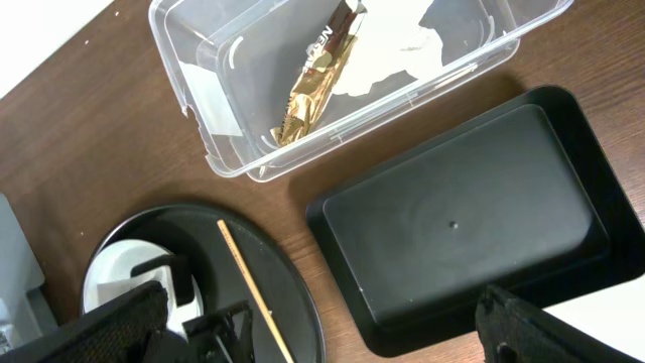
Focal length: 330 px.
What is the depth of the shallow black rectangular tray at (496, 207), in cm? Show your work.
Actual size ≈ 27.6 cm
Edge pixels: (345, 298), (611, 170)
Size in pixels = √((611 - 345)² + (298 - 170)²) = 295 px
Depth = focal length · actual size / size in pixels = 330 · 27.6 / 295 = 30.9 cm
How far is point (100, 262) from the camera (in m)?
0.442
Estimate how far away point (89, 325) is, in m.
0.066
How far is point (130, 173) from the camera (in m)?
0.448
